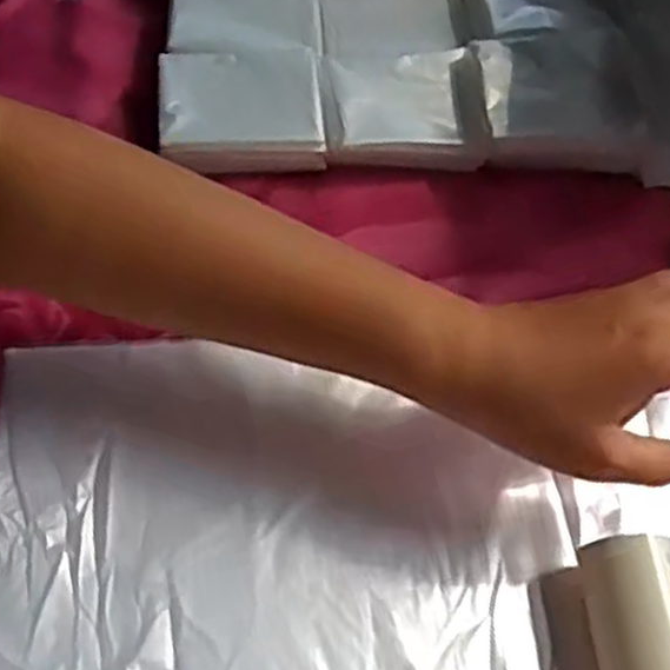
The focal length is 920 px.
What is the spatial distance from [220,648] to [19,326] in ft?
0.549

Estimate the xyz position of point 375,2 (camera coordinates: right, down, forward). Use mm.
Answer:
(23, -195, 520)

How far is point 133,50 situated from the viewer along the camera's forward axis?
1.665 ft

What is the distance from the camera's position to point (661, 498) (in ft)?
1.379

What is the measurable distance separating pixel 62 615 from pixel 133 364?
106mm

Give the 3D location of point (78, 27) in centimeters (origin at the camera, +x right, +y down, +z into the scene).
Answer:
(-15.0, -17.9, 51.0)

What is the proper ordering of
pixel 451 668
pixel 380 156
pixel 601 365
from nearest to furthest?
pixel 601 365 → pixel 451 668 → pixel 380 156

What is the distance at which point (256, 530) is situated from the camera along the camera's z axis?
1.290 feet

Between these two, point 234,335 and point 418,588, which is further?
point 418,588

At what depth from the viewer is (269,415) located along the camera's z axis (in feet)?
1.373

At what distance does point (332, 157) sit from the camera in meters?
0.475

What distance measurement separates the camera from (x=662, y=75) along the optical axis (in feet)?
1.598

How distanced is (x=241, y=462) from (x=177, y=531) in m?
0.040

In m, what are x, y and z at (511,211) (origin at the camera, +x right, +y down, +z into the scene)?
(0.094, -0.067, 0.495)

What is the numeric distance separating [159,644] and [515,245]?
26.2 centimetres

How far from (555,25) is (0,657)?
15.90 inches

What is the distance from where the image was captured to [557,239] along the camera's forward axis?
49.6cm

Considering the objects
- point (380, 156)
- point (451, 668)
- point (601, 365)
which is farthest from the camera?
point (380, 156)

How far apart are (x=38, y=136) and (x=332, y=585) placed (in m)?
0.211

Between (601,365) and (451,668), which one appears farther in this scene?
(451,668)

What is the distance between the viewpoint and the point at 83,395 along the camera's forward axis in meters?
0.406

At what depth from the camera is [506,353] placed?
1.132ft
